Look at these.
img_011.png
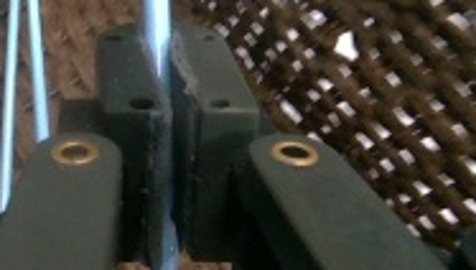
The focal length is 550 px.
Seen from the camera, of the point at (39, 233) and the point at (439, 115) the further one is the point at (439, 115).
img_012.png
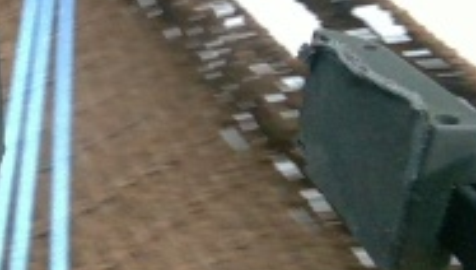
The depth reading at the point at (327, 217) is 0.28 m.
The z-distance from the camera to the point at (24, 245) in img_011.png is 0.06 m.
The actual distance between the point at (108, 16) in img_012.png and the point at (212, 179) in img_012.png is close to 0.12 m.
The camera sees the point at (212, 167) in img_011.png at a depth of 0.09 m.
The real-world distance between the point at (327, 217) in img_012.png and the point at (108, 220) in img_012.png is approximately 0.11 m.
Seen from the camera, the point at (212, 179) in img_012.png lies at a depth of 0.28 m.
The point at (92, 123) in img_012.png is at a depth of 0.27 m.
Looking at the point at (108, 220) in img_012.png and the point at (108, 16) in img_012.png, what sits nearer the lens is the point at (108, 220) in img_012.png.
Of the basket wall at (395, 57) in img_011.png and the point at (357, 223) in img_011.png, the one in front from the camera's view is the point at (357, 223) in img_011.png.
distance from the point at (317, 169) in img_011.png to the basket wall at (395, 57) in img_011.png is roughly 0.15 m
